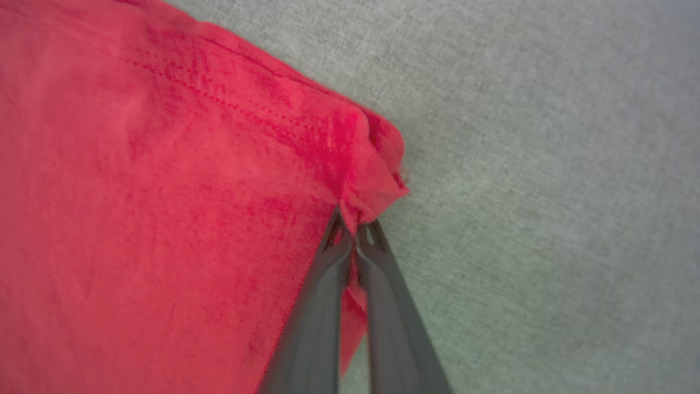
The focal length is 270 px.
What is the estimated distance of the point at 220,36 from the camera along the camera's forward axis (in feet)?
0.338

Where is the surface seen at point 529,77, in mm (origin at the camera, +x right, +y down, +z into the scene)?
(79, -50, 114)

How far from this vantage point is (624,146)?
0.118 m

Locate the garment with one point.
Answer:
(372, 174)

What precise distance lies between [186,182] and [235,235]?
0.092 ft

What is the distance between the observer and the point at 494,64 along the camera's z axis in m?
0.113

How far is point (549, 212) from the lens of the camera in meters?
0.116

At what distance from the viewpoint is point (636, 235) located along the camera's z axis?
0.119 metres

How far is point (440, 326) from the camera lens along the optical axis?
0.116m

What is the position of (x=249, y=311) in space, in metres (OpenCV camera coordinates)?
(-0.040, 0.047, 0.108)

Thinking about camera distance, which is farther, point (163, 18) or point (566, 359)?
point (566, 359)

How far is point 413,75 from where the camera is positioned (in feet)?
0.363

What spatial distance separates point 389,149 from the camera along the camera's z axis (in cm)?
10.7

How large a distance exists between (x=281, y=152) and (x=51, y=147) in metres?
0.095

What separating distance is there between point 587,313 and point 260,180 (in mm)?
158

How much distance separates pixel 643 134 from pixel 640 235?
4.7 centimetres
